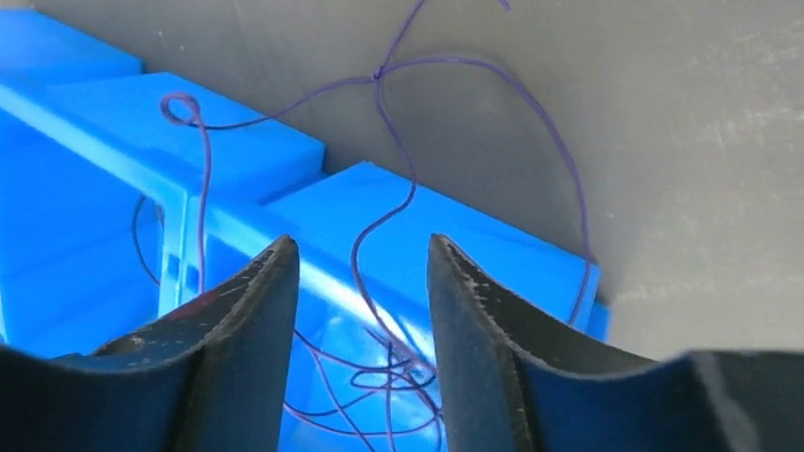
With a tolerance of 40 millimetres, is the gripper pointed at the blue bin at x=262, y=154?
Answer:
no
